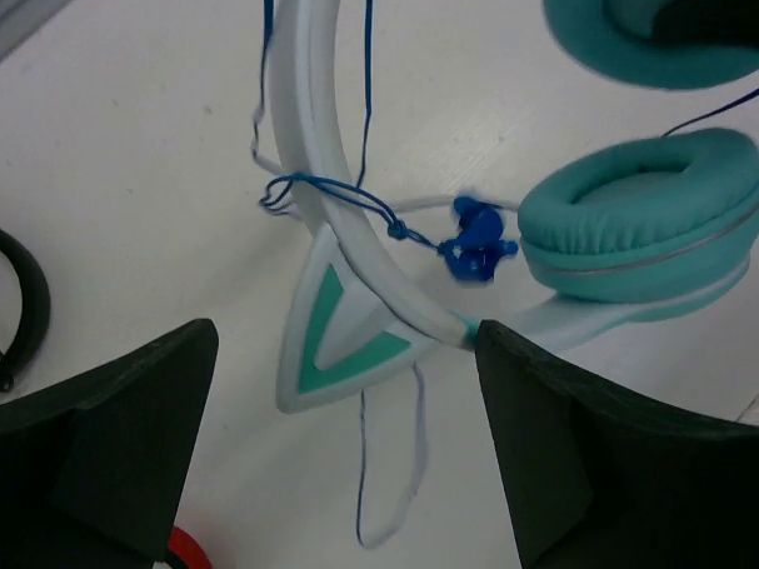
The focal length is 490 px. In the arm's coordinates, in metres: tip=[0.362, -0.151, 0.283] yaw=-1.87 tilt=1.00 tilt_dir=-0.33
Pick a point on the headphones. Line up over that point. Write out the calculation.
Headphones: at (640, 230)
Spot straight below the gripper: (343, 329)
Gap right in the image ≈ 0.095 m
Gap up in the image ≈ 0.030 m
Image right, in the arm's axes = (cos(yaw), sin(yaw)) = (cos(-1.87), sin(-1.87)) = (-0.295, -0.956)
Image up, in the arm's axes = (-sin(yaw), cos(yaw)) = (0.956, -0.295)
Move = gap right × image right + gap up × image up = 0.095 × (-0.295, -0.956) + 0.030 × (0.956, -0.295) = (0.001, -0.100) m
Target = tip + move = (0.362, -0.151) + (0.001, -0.100) = (0.363, -0.251) m
Distance to move = √(0.001² + (-0.100)²) = 0.100 m
Lined up before the move (within 0.02 m)? 0.100 ≥ 0.02, so no
